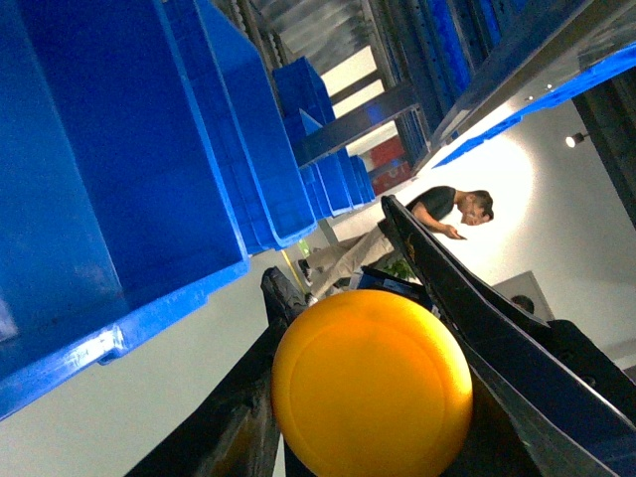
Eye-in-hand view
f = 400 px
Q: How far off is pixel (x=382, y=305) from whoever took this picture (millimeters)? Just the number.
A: 72
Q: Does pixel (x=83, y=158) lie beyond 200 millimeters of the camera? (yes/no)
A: Yes
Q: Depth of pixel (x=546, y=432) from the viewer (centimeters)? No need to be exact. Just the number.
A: 6
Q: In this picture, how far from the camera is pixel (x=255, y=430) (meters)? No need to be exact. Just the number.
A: 0.07
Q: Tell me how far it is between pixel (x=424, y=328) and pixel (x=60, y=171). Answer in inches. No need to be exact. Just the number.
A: 17
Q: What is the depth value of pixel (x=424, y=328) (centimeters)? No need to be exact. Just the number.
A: 7
